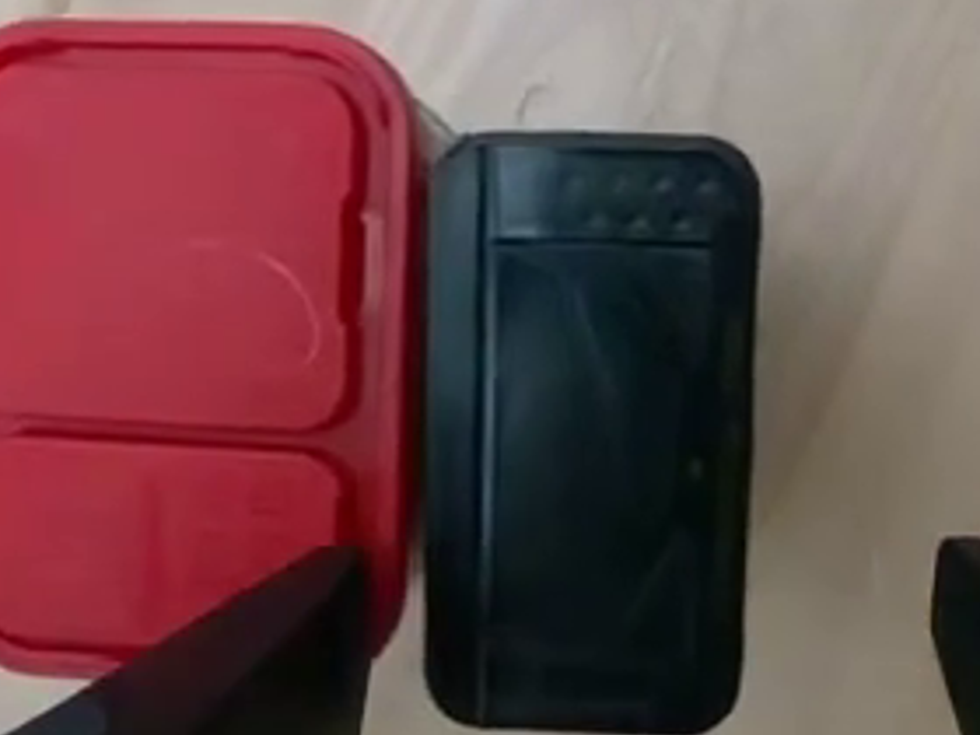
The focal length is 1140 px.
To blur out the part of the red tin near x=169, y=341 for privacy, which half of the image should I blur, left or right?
left
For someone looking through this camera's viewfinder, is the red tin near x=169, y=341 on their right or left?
left
